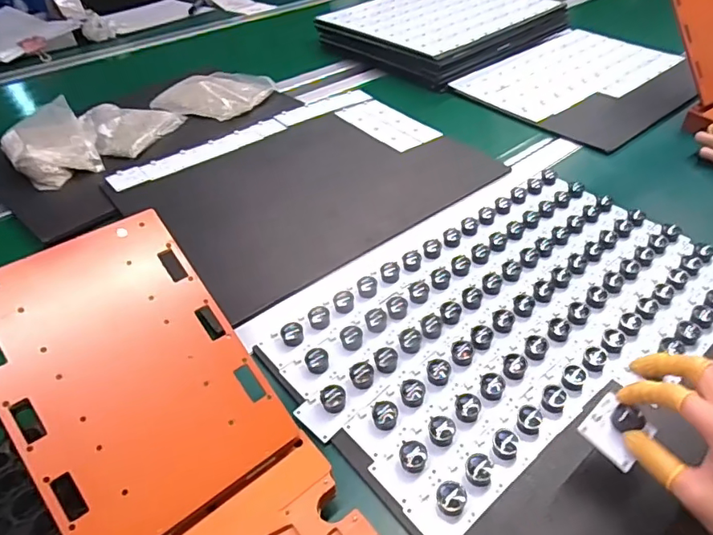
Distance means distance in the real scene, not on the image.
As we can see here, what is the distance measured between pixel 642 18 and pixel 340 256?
1876 millimetres

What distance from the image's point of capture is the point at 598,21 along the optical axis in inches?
77.03

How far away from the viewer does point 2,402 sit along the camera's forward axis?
1.195 ft

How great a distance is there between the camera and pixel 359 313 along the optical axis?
0.544m

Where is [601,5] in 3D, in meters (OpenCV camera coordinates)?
(0.962, -1.026, 1.927)

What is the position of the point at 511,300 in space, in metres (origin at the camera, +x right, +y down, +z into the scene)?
(0.171, 0.037, 0.548)

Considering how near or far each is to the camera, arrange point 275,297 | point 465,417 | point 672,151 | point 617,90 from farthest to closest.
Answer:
point 617,90, point 672,151, point 275,297, point 465,417

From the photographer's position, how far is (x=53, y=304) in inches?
15.92

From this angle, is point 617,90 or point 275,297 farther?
point 617,90

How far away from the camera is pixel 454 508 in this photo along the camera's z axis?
0.387 metres

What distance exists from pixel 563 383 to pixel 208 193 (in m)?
0.511

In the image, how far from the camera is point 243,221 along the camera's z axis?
0.661 meters

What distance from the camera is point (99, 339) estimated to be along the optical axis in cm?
40.0

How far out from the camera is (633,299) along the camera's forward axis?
536mm

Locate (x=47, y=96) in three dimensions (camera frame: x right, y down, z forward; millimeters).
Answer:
(-728, -404, 1252)

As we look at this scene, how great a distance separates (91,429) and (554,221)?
0.546 meters

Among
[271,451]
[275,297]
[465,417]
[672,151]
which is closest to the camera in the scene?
[271,451]

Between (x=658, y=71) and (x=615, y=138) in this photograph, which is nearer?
(x=615, y=138)

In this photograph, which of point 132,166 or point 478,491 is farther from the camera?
point 132,166

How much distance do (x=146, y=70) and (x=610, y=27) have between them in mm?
1706

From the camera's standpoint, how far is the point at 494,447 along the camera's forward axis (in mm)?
420

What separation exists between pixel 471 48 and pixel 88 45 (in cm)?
91.0

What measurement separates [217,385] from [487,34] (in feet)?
3.053
